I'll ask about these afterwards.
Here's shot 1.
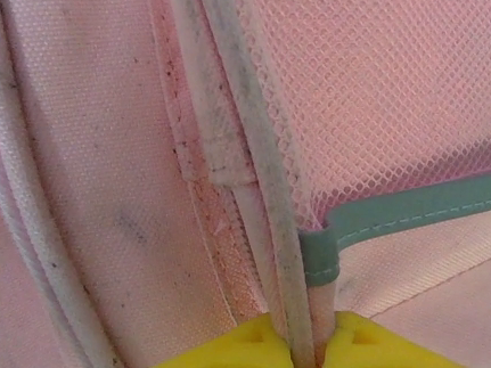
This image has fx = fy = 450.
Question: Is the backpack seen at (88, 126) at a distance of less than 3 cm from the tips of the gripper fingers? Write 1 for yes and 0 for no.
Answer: 0

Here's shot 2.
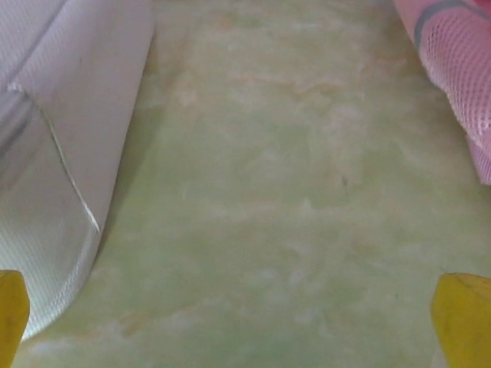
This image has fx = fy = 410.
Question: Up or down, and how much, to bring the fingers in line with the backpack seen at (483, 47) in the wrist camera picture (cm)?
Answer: 1.3 cm up

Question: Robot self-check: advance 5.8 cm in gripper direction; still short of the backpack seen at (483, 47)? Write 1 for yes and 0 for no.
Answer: 1

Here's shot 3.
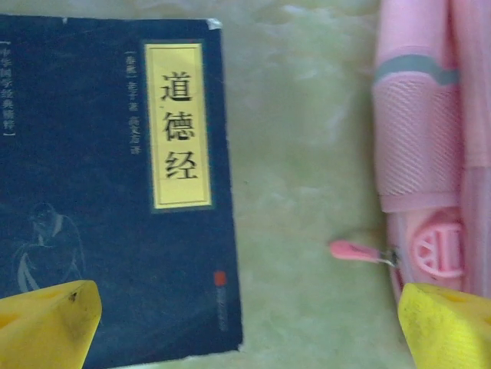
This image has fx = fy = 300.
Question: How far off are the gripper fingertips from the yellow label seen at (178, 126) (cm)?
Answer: approx. 10.2 cm

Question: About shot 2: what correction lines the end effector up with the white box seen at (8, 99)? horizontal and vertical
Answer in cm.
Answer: 6.2 cm to the left; 2.7 cm up

